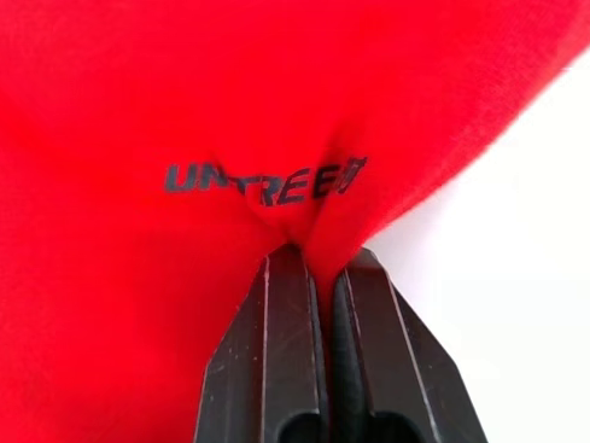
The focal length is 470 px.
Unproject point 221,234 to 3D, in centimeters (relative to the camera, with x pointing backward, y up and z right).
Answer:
(-9.3, -0.3, -1.5)

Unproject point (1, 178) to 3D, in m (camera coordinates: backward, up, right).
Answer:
(-0.092, 0.009, -0.058)

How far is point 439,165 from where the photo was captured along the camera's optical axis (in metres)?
0.075

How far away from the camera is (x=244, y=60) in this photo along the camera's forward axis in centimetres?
8.1

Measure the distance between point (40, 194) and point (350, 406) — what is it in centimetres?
7.2

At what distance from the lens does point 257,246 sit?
93 mm

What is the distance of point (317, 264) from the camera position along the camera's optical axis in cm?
7.9

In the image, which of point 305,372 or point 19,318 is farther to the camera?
point 19,318

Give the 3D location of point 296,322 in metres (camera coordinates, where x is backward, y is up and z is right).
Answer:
(-0.067, -0.014, 0.000)

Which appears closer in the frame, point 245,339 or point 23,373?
point 245,339

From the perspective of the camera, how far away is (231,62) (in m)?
0.082

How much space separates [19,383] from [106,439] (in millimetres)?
22

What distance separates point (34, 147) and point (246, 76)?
0.149 ft

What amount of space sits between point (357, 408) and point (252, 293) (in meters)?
0.022

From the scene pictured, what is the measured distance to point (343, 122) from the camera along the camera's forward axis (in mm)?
79

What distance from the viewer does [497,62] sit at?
72mm

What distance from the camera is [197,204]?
92 mm

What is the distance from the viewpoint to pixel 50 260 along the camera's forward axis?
9.6 cm

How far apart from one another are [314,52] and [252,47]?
0.42 inches

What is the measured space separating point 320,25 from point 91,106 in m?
0.045
